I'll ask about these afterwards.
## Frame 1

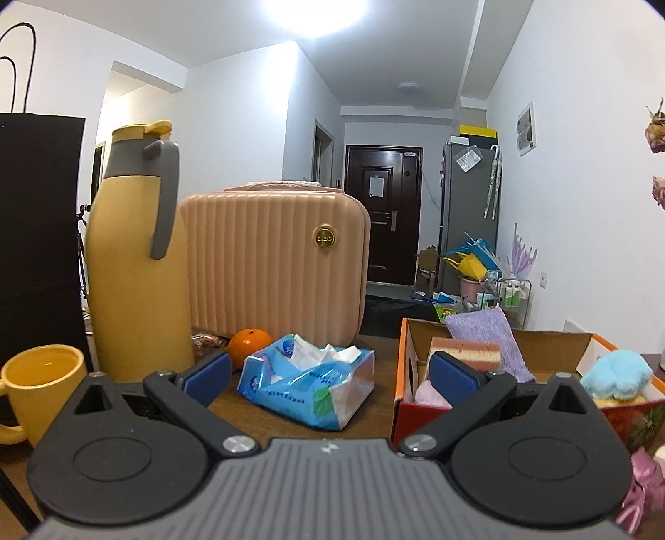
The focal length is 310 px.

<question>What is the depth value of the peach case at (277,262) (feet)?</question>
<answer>1.4 feet, roughly.</answer>
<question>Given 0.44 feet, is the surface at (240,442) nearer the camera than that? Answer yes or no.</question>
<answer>yes</answer>
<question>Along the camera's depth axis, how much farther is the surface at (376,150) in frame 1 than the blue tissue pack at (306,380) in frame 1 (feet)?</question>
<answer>Something like 13.5 feet.</answer>
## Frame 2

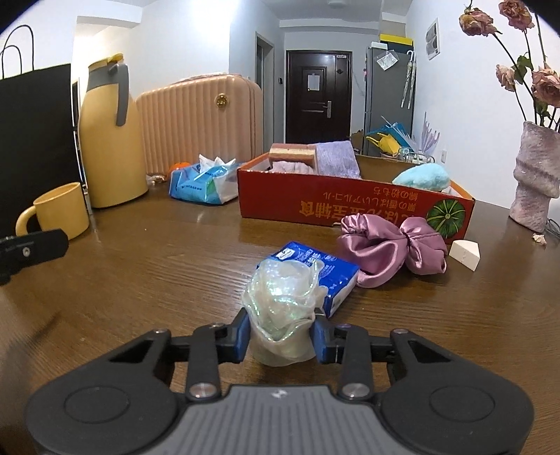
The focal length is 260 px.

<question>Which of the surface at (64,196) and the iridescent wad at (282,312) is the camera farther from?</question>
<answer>The surface at (64,196).</answer>
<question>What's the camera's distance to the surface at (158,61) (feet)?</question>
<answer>Somewhere near 7.4 feet.</answer>
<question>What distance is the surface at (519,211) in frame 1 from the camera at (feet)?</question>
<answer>6.6 feet from the camera.</answer>
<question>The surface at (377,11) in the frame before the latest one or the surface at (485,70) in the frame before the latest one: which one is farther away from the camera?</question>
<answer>The surface at (485,70) in the frame before the latest one, by depth.</answer>
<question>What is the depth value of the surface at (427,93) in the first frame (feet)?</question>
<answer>The surface at (427,93) in the first frame sits about 11.0 feet away.</answer>
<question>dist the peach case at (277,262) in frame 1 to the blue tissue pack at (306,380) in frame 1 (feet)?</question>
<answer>0.6 feet</answer>
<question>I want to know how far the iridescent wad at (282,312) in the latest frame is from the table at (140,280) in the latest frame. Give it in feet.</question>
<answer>Approximately 0.6 feet.</answer>
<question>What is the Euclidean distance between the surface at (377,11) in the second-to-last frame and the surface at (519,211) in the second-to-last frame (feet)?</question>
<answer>Roughly 6.5 feet in a straight line.</answer>
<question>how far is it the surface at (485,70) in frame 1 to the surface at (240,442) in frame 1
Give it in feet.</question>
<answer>Around 11.0 feet.</answer>
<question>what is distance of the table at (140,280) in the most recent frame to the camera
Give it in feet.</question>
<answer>It's 0.8 feet away.</answer>
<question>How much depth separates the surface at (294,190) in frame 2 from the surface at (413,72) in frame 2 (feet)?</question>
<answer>Close to 5.7 feet.</answer>
